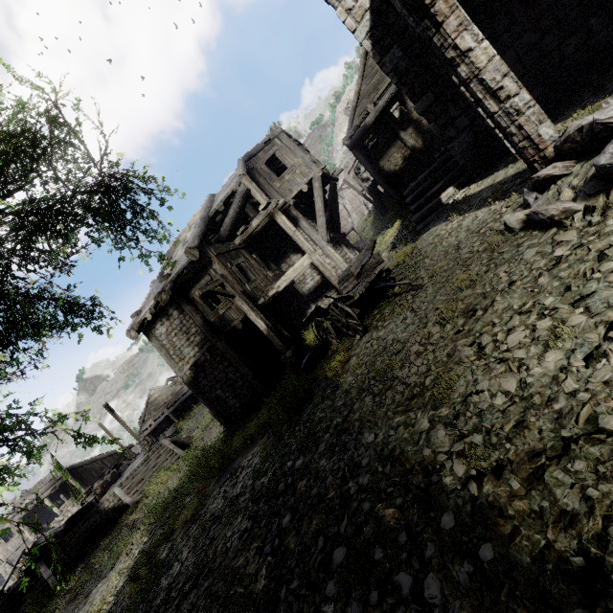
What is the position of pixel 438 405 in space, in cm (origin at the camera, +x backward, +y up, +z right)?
(-369, -119, 158)

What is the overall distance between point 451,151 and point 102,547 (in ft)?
78.3

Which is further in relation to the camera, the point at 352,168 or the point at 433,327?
the point at 352,168

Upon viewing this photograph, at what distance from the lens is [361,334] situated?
7.95 meters

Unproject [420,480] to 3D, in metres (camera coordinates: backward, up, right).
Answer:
(-3.08, -1.75, 1.15)

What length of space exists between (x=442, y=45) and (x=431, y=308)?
4560mm

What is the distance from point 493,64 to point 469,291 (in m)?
3.81

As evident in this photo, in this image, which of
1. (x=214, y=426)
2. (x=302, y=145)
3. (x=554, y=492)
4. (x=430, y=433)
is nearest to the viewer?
(x=554, y=492)

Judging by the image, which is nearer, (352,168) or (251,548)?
(251,548)

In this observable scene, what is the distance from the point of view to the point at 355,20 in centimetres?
940

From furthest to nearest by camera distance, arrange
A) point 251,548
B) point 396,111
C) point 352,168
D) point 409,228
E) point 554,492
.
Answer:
point 352,168 → point 396,111 → point 409,228 → point 251,548 → point 554,492

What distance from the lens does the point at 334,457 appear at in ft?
15.4

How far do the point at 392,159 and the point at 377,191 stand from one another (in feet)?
55.7

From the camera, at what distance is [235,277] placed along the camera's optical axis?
12.3 metres

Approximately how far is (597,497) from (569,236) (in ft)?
11.1

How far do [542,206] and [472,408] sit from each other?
3.30 meters

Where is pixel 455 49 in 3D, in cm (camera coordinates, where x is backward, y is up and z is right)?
(-518, 435, 252)

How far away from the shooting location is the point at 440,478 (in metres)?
2.90

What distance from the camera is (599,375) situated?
2434 mm

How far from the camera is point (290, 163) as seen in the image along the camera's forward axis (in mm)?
14742

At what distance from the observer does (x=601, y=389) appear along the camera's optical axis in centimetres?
237

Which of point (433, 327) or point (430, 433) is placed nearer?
point (430, 433)

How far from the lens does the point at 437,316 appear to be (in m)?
5.04
